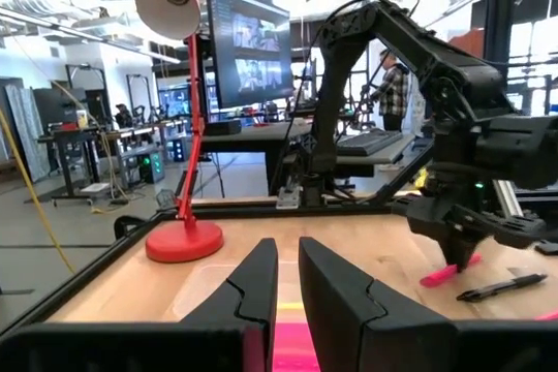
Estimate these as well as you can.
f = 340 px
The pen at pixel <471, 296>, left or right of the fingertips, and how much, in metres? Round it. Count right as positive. 0.26
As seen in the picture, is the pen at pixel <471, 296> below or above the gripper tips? below
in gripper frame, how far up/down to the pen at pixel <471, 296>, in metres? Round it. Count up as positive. -0.21
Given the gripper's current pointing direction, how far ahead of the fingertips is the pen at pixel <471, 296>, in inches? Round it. 10
